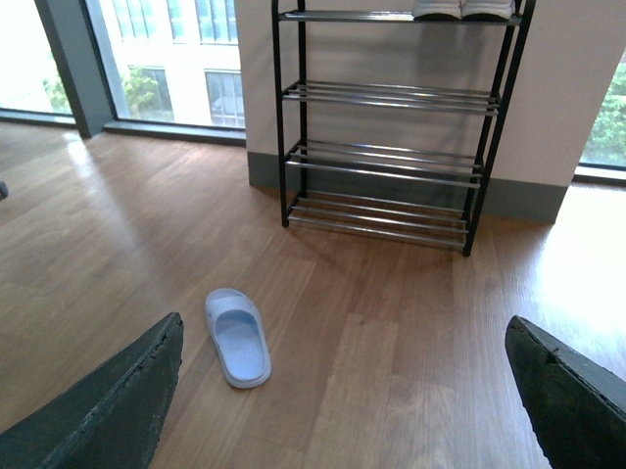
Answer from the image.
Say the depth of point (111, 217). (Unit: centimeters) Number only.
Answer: 115.2
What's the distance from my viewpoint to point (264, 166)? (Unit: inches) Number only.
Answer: 52.1
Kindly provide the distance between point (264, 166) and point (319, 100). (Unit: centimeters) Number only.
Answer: 42.0
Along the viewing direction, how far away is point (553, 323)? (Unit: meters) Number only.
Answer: 0.791
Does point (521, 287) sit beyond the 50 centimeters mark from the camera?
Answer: Yes.
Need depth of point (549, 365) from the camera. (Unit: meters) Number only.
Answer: 0.082
